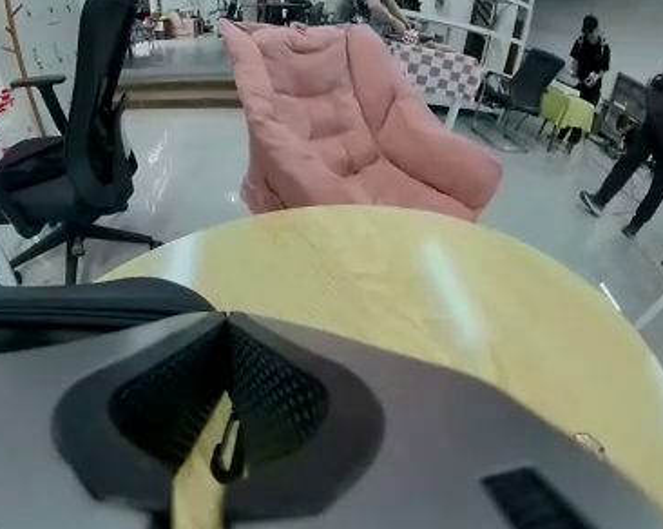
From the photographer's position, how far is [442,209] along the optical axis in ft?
2.715

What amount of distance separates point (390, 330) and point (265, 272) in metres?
0.099

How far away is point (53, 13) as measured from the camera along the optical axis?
2.567 feet

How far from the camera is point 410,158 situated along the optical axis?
88.5 centimetres

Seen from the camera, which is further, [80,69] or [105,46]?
[105,46]

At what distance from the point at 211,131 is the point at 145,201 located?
0.996 metres

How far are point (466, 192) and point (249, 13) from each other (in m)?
4.236

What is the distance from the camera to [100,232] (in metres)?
0.841

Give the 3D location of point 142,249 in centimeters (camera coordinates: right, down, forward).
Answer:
(-81.1, -2.6, 100.8)

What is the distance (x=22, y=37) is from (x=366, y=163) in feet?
8.400

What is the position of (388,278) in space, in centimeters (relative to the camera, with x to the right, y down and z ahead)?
(4.6, 1.1, 23.5)

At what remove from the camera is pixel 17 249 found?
2.422ft

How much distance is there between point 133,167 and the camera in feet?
2.475

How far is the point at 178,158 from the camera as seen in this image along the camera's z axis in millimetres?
1556

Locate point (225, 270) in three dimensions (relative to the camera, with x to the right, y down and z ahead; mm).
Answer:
(-79, 8, 201)

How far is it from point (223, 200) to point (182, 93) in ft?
5.654

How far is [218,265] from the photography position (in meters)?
0.202

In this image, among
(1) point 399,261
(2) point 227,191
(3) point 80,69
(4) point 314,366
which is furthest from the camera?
(2) point 227,191

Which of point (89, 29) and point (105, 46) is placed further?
point (105, 46)

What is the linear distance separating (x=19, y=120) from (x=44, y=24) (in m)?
1.008

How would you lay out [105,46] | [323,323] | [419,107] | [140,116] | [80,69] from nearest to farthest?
[323,323] → [80,69] → [105,46] → [419,107] → [140,116]

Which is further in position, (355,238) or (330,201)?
(330,201)

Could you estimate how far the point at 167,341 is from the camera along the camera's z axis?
0.080 meters
